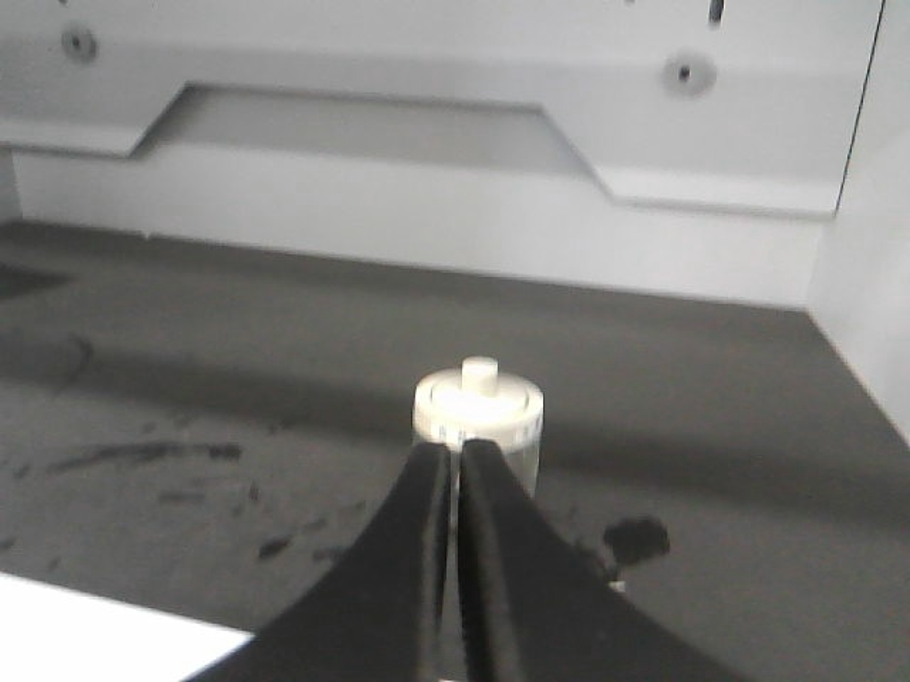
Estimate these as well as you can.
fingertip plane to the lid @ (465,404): 0.27 meters
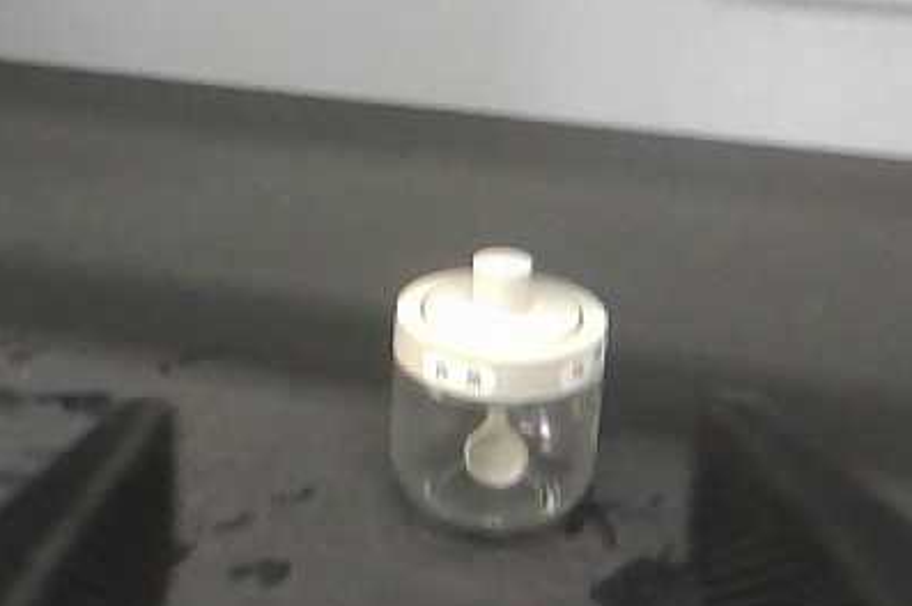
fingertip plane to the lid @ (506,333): 0.26 meters
